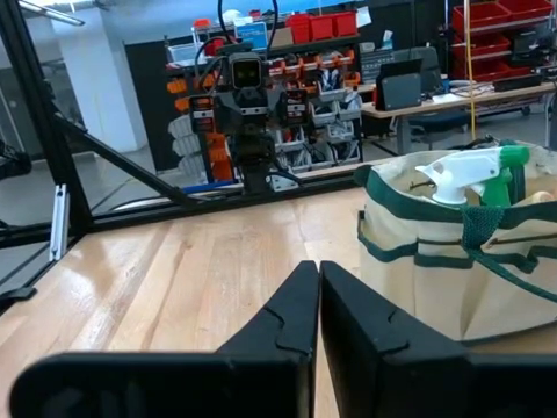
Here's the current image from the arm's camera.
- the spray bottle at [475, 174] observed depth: 29 centimeters
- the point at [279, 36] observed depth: 218 centimeters
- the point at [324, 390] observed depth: 30 centimeters
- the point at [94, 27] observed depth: 490 centimeters
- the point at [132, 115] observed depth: 520 centimeters
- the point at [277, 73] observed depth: 225 centimeters
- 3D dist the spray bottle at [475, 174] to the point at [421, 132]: 305 centimeters
